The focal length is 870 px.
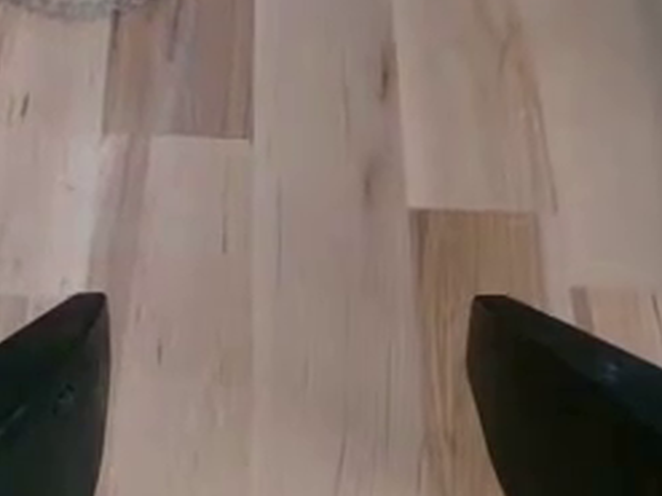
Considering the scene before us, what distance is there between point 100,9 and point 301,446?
5.63 inches

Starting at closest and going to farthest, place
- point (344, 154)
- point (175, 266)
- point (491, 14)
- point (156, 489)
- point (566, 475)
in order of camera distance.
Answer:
point (566, 475)
point (156, 489)
point (175, 266)
point (344, 154)
point (491, 14)

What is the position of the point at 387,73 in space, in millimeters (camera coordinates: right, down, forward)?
(17, -54, 269)

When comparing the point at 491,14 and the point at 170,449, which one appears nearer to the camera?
the point at 170,449

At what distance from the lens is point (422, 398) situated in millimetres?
236

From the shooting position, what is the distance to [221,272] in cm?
23.7

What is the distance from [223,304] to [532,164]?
103 mm

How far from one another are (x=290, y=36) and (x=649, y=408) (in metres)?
0.209

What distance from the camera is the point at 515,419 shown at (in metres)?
0.096

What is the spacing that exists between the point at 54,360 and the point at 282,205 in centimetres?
16.8

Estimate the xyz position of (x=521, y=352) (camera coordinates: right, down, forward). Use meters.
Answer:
(0.019, 0.011, 0.095)

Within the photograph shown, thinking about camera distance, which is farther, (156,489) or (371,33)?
(371,33)

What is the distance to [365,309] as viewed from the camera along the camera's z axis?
0.241 metres

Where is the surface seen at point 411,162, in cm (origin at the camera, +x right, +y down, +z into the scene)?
(2.3, -2.6, 26.0)

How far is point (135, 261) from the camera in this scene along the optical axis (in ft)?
0.763

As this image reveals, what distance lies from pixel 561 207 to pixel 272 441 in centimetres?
11.0

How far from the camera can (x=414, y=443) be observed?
23.1 centimetres

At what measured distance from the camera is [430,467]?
0.230 m

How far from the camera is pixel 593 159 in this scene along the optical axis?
0.892 feet

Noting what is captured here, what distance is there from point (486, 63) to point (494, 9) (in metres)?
0.021

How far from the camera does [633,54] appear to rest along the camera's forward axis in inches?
11.38

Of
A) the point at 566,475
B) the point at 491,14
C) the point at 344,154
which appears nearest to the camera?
the point at 566,475

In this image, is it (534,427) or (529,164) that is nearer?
(534,427)
